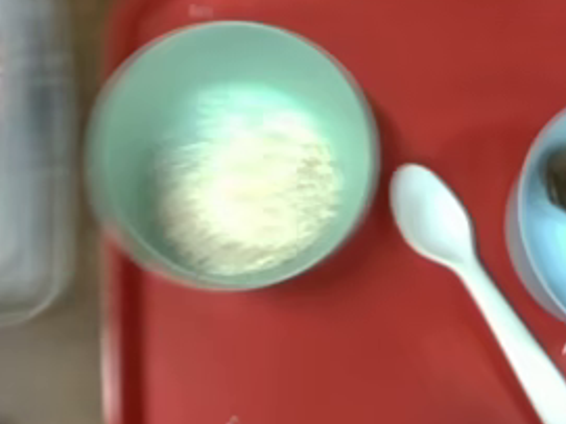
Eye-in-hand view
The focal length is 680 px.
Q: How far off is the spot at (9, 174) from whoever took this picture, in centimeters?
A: 32.9 cm
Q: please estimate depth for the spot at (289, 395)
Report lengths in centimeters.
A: 31.9 cm
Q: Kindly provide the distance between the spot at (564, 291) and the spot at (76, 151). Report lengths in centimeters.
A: 25.1 cm
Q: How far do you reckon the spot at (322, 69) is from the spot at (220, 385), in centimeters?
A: 15.2 cm
